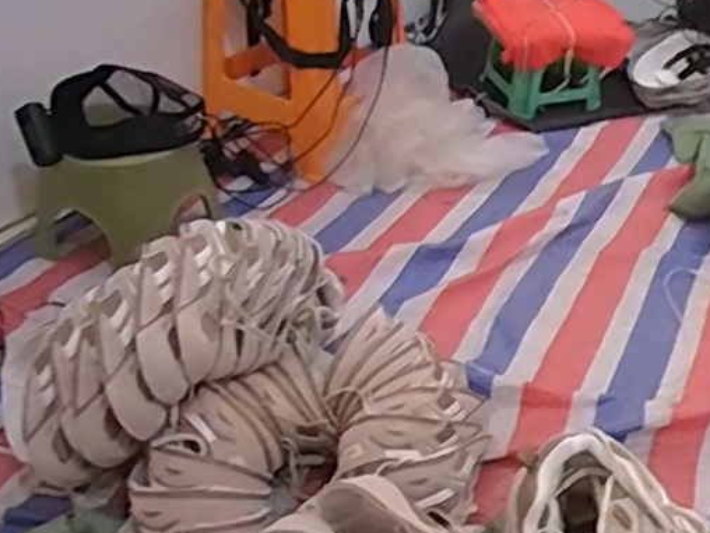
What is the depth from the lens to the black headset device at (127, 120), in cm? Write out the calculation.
Opposite edges: (16, 126), (202, 99)
Physical span parallel to the image plane ≈ 39.1 cm
Span in pixels = √((202 - 16)² + (126 - 99)²) = 188 px
Focal length ≈ 820 px
Distance = focal length × physical span / span in pixels = 820 × 39.1 / 188 = 170.5 cm
